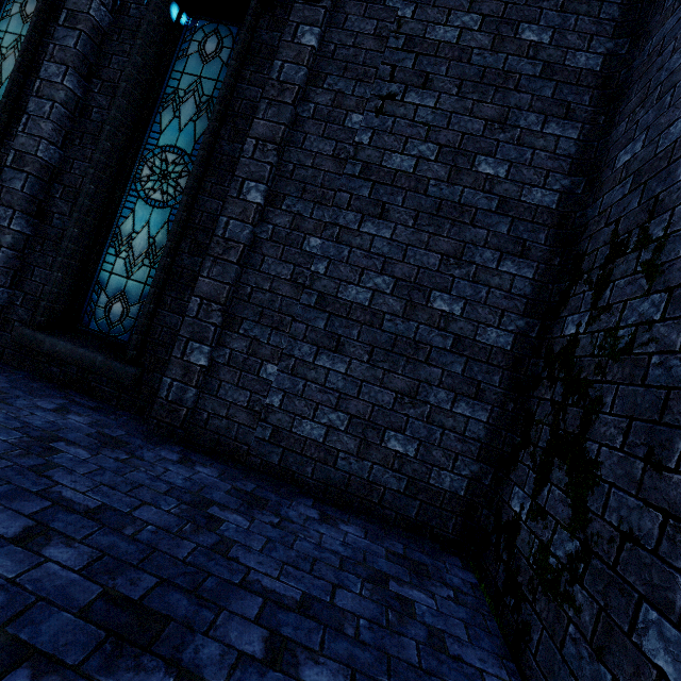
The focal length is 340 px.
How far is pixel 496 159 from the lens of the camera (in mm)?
3654

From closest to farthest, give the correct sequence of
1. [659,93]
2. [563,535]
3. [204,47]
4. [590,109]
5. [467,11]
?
[563,535] → [659,93] → [590,109] → [467,11] → [204,47]

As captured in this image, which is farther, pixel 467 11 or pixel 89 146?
pixel 89 146

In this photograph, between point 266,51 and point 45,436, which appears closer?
point 45,436

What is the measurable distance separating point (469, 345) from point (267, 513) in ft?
8.28

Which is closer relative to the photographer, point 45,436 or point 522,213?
point 45,436

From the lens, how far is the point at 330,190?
385cm

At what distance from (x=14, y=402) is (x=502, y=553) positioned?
4.80 m

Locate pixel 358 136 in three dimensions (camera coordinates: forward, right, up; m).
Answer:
(3.86, 0.20, 2.31)

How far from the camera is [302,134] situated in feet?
12.9

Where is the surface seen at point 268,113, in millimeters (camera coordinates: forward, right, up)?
(3939, -831, 2628)

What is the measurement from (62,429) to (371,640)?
10.5 ft

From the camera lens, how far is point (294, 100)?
3912 mm

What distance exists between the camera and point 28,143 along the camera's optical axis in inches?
169

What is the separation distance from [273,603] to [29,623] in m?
1.14

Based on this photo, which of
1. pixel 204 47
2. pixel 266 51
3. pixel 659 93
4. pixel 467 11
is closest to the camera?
pixel 659 93

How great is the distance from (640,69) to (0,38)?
8.37 metres

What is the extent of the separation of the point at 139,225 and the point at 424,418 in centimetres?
442

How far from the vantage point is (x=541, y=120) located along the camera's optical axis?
363 centimetres

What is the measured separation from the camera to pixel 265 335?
3820 mm

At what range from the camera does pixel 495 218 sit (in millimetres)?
3611

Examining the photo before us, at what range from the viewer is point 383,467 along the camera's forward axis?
140 inches

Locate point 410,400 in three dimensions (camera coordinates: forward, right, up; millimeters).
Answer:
(3580, 733, -632)
